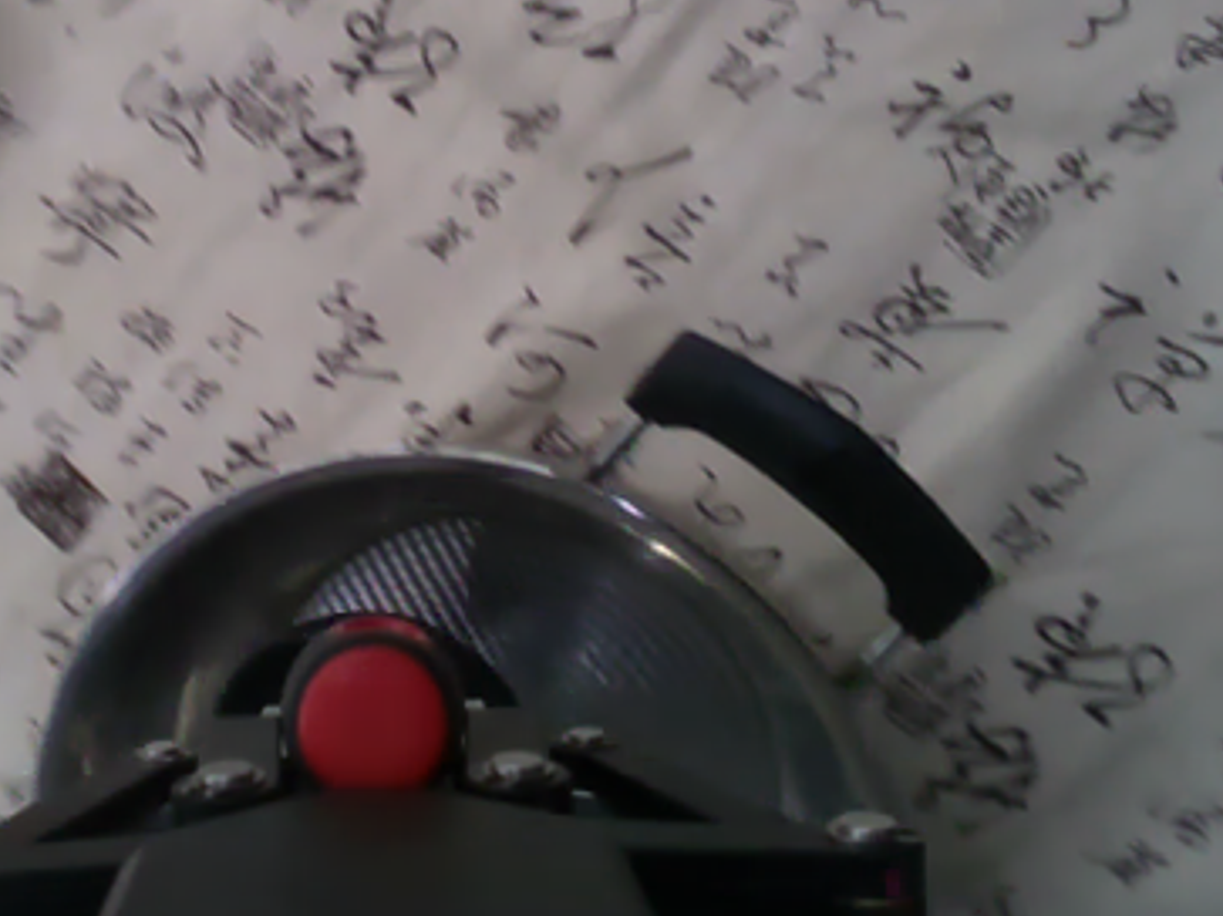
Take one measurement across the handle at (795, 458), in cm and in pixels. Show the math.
Actual size ≈ 10.2 cm
Edges: (665, 353), (972, 601)
Size in the image = sqrt((972 - 665)^2 + (601 - 353)^2) = 395 px
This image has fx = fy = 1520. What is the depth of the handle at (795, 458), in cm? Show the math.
Depth = focal length * actual size / size in the image = 1520 * 10.2 / 395 = 39.3 cm
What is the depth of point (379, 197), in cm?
54.3
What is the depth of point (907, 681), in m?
0.511
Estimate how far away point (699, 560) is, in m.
0.434
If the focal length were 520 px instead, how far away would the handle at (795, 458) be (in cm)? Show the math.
Depth = focal length * actual size / size in the image = 520 * 10.2 / 395 = 13.4 cm
